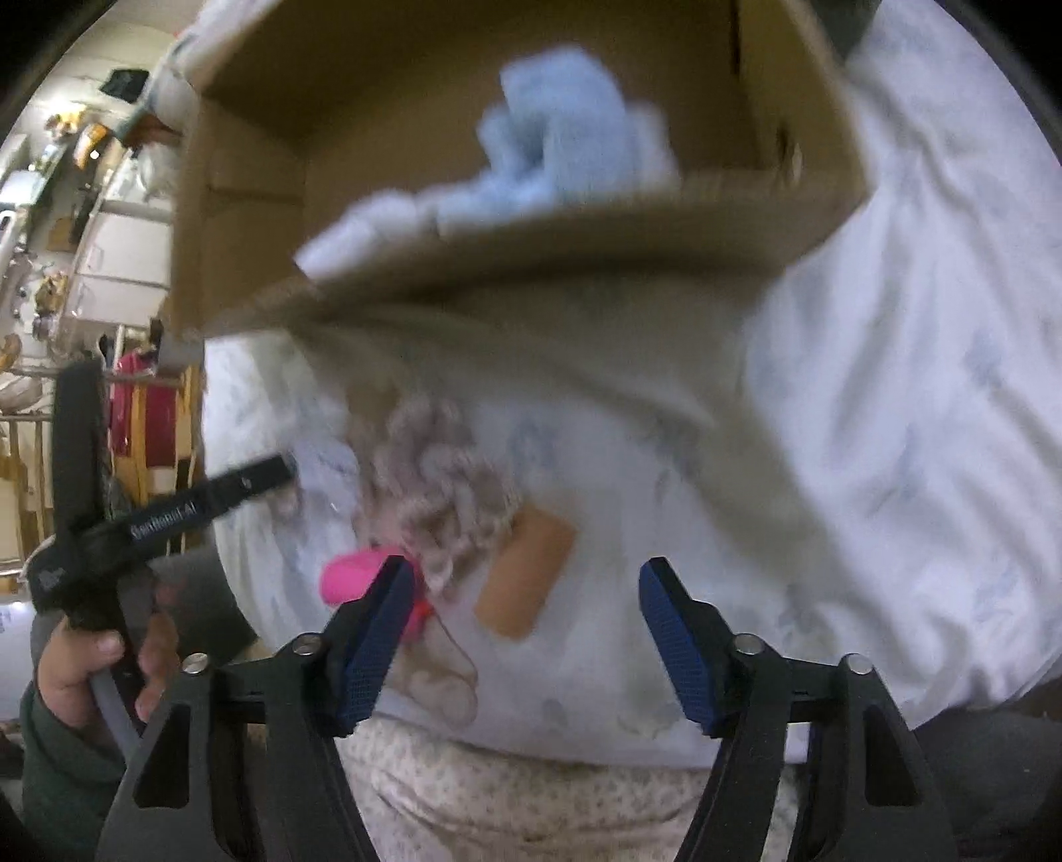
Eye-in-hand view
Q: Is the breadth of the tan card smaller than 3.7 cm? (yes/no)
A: Yes
